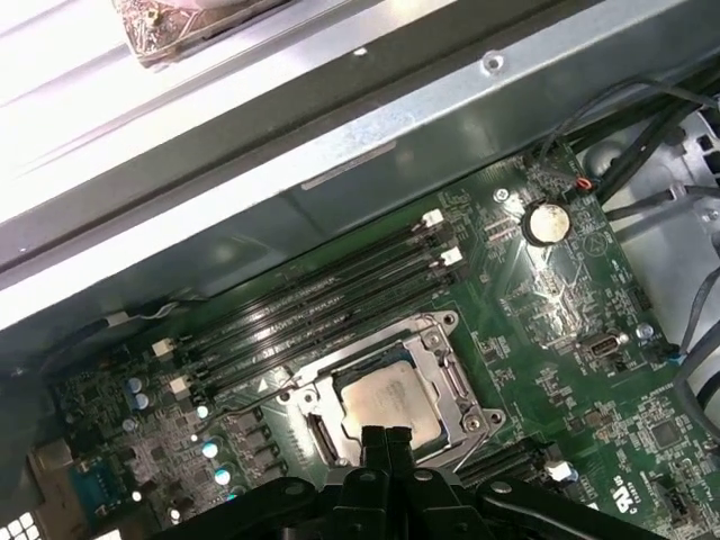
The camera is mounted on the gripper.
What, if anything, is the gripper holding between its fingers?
Nothing visible
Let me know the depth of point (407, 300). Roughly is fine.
Maybe 23 cm.
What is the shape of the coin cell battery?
The coin cell battery is round.
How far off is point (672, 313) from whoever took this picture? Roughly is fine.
Around 24 cm.
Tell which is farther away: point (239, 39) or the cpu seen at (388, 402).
Point (239, 39) is the more distant one.
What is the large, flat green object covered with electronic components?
A computer motherboard
